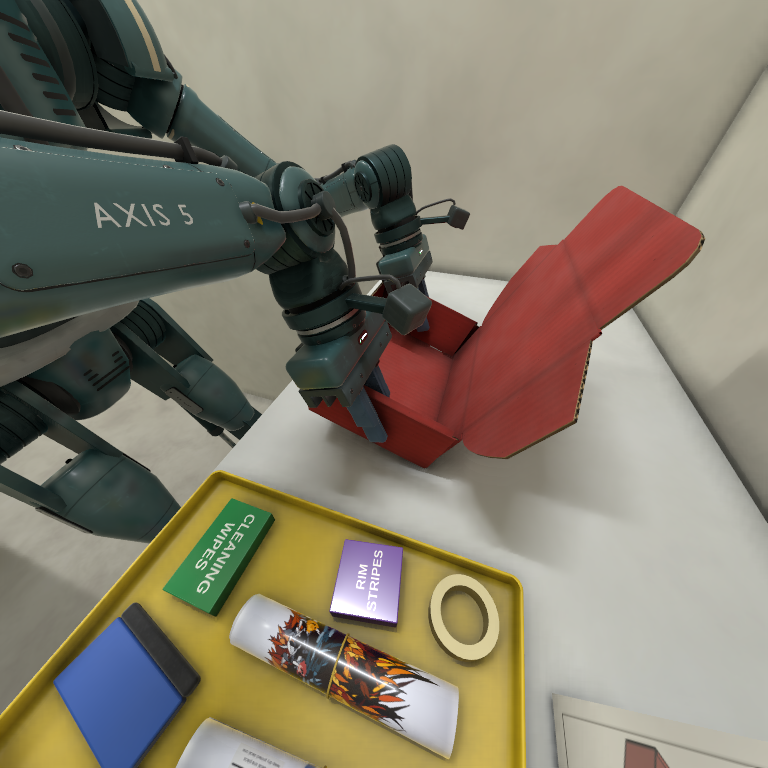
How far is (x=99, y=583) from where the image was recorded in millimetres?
931

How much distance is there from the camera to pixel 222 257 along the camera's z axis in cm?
14.5

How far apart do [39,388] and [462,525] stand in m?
0.61

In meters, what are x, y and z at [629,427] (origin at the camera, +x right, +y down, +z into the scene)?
(0.343, 0.061, 0.400)

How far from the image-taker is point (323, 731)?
0.644 feet

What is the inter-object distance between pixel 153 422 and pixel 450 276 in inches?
61.35

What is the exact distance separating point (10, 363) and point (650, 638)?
0.74 m

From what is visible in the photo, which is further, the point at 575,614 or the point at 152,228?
the point at 575,614

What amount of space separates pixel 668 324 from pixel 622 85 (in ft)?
1.43

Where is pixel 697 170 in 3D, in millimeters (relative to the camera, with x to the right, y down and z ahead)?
(596, -406, 544)

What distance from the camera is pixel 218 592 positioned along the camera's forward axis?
0.790 ft

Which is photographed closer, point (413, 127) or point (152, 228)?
point (152, 228)

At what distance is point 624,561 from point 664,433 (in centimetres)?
21.7

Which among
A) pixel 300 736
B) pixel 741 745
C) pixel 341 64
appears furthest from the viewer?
pixel 341 64

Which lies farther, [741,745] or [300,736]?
[300,736]

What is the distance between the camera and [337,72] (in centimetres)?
62.0

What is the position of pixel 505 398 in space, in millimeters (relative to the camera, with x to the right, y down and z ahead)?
(111, 13, 261)

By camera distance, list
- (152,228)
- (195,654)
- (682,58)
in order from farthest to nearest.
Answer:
(682,58)
(195,654)
(152,228)

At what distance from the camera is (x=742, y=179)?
448mm

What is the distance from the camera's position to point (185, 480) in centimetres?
120.0

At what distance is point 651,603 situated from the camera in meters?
0.25

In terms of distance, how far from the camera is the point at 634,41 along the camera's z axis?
18.76 inches

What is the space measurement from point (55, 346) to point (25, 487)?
7.68 inches
